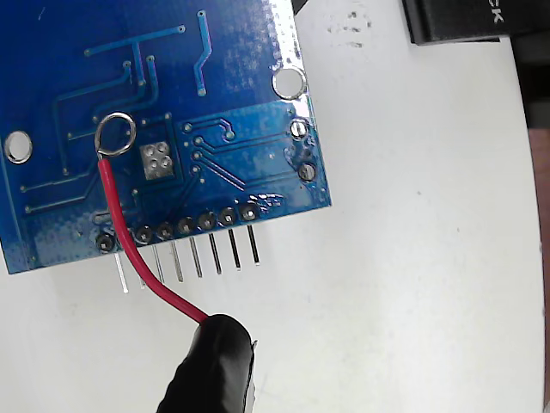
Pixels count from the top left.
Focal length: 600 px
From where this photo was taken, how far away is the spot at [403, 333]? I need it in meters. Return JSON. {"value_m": 0.242}
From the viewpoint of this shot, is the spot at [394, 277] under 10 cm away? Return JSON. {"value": false}
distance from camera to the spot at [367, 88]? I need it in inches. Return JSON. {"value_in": 9.0}
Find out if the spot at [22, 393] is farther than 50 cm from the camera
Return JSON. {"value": false}
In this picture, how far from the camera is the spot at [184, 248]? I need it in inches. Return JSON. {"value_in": 8.9}
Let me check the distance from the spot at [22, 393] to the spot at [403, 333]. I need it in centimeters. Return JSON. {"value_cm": 17.0}
